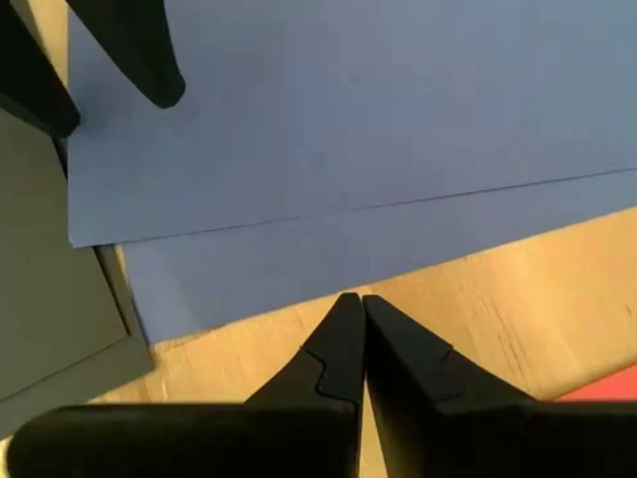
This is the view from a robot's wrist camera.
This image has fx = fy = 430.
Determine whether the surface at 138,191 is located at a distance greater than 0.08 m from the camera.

yes

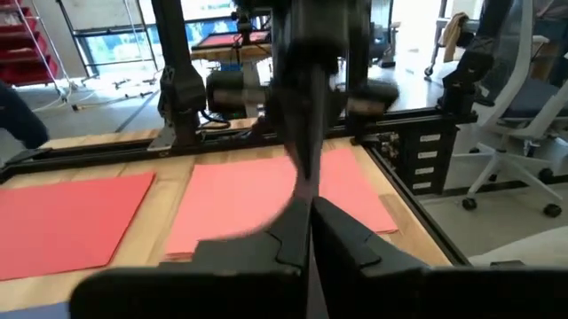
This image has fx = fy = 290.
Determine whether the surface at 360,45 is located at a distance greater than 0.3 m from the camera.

yes

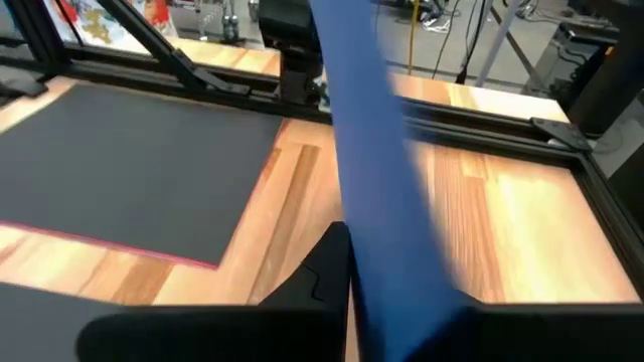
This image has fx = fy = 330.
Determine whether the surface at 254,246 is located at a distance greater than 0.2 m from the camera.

yes

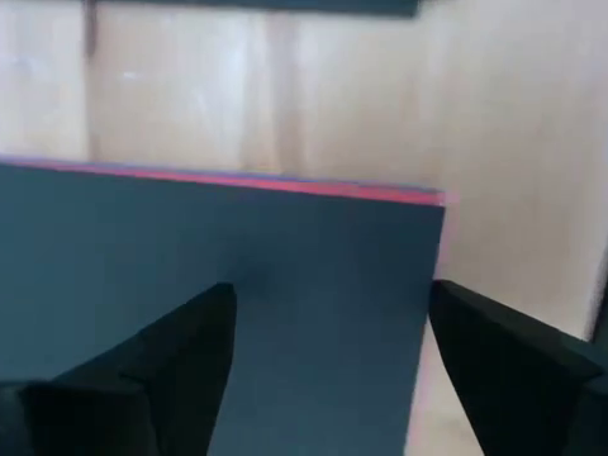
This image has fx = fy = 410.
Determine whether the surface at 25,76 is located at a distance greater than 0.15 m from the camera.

no

